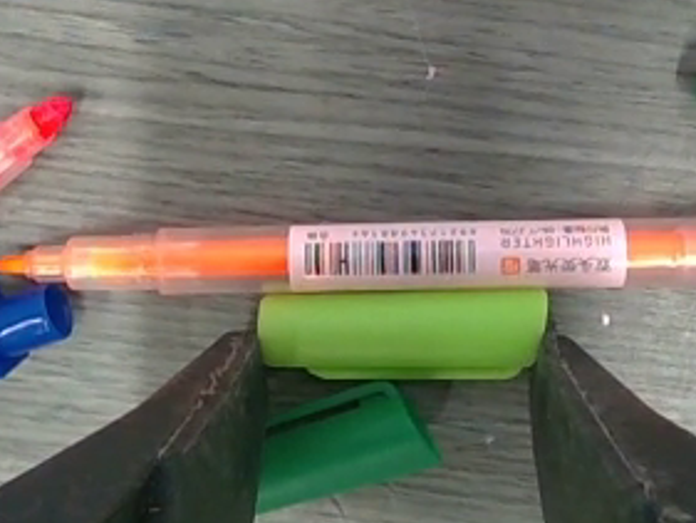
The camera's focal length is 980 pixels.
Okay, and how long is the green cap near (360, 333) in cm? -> Best guess, 4.1 cm.
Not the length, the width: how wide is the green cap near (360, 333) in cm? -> I'd say 1.3 cm.
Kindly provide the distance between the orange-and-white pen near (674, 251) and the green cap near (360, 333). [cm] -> Close to 4.7 cm.
